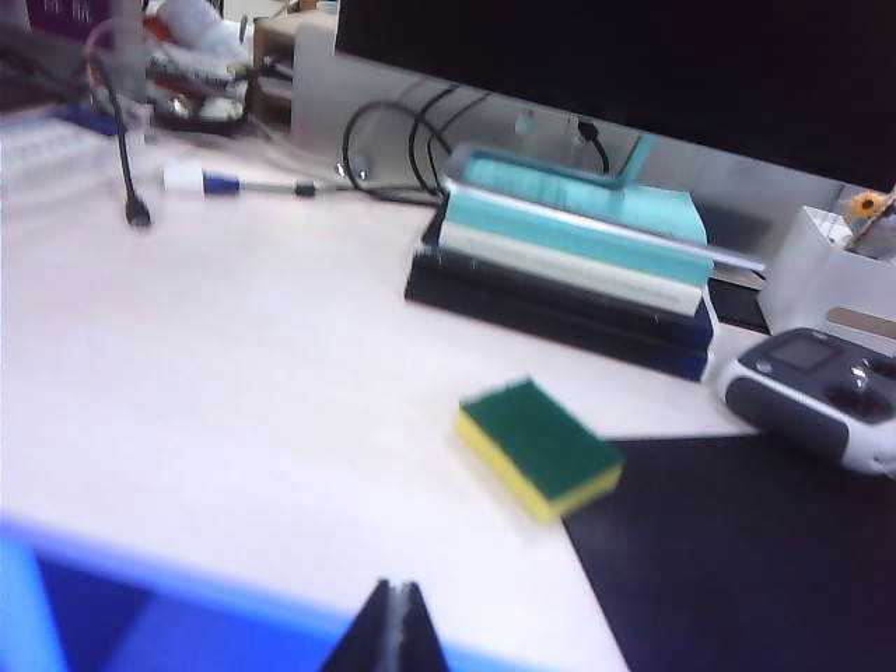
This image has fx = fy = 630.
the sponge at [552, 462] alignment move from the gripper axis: right by 3 inches / down by 8 inches
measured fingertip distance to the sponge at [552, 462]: 13 inches
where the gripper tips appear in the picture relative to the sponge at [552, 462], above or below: below
